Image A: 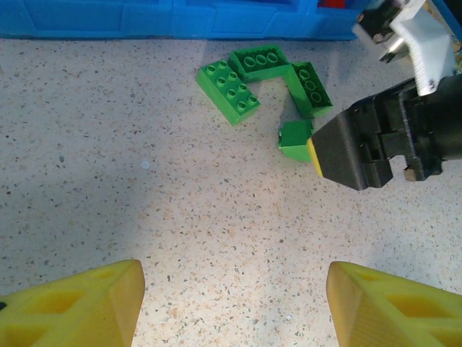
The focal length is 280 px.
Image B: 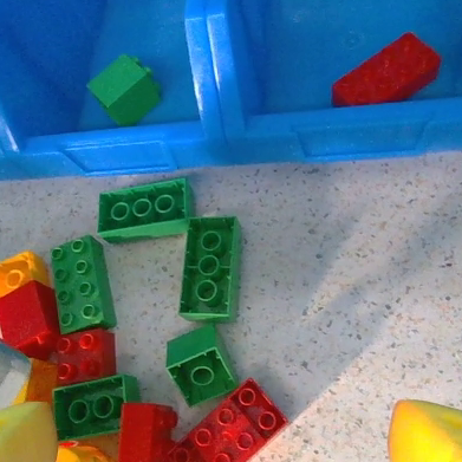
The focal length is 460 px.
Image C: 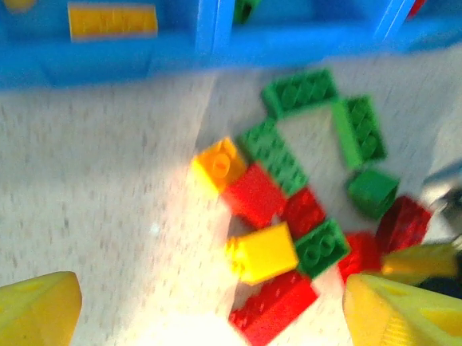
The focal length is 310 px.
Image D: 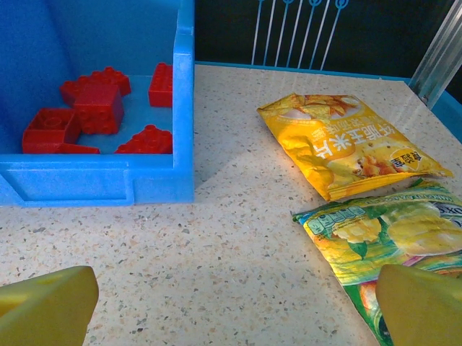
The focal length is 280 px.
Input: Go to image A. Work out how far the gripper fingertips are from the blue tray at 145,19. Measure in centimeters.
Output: 23.6 cm
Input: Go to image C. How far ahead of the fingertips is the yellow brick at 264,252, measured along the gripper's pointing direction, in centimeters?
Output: 10.7 cm
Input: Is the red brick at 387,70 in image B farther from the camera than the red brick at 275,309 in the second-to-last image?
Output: yes
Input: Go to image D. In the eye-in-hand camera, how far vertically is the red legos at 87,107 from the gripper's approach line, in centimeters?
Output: 1.7 cm up
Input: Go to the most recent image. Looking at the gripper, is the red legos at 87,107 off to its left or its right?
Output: left
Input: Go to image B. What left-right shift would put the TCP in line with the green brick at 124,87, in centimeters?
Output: 6.8 cm left
